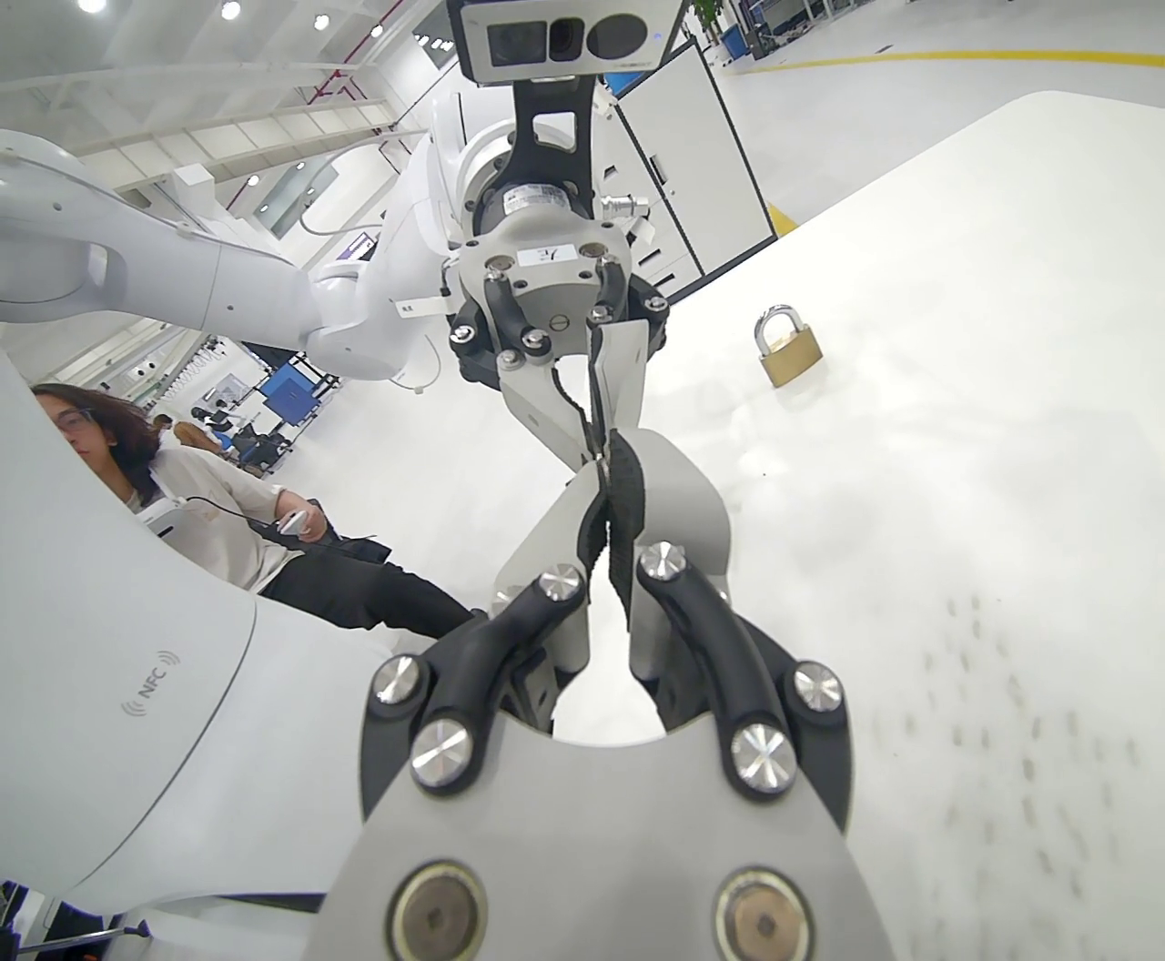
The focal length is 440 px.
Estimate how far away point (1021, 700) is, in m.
0.157
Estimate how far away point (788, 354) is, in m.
0.354
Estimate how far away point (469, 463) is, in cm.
283.7
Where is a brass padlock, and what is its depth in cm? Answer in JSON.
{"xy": [786, 359], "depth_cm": 35.6}
